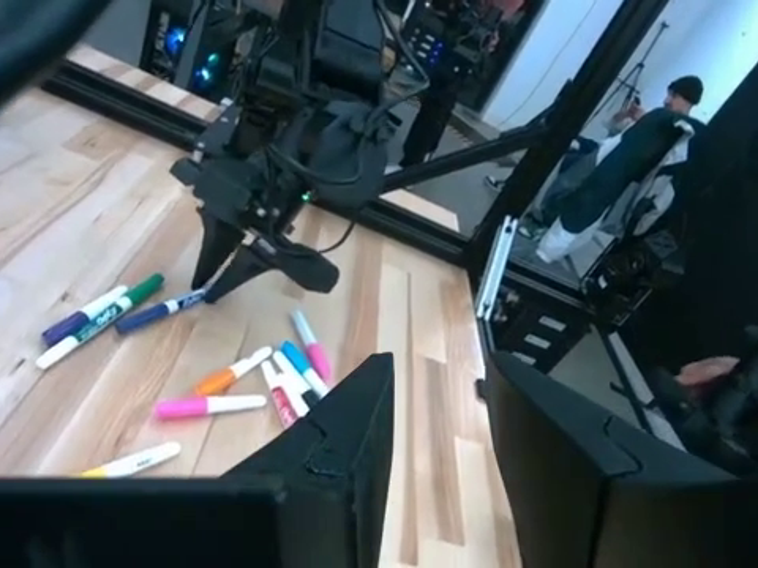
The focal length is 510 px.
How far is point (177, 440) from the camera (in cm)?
37.0
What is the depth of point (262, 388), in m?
0.441
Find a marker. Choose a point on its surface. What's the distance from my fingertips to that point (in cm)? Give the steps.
Where the fingertips would meet: at (445, 378), depth ≈ 11.0 cm
Marker: at (144, 291), depth ≈ 45.3 cm
Ahead = object depth - fingertip depth = 45.3 - 11.0 = 34.3 cm
Right of the fingertips ≈ -23.6 cm
Down from the fingertips ≈ -1.7 cm
Distance = √(ahead² + right² + down²) = √(34.3² + (-23.6)² + (-1.7)²) = 41.7 cm
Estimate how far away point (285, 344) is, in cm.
47.8
